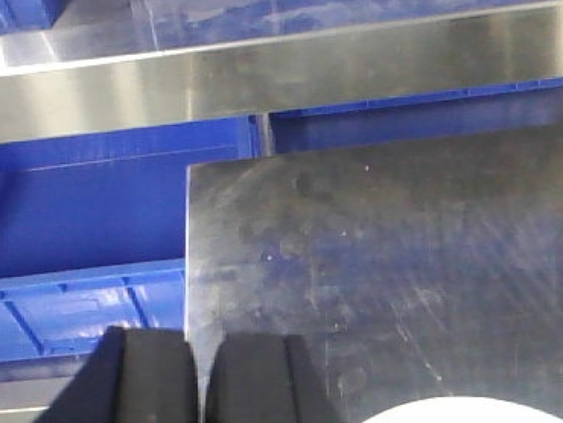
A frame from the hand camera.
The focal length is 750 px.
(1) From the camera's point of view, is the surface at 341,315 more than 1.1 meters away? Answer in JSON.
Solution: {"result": false}
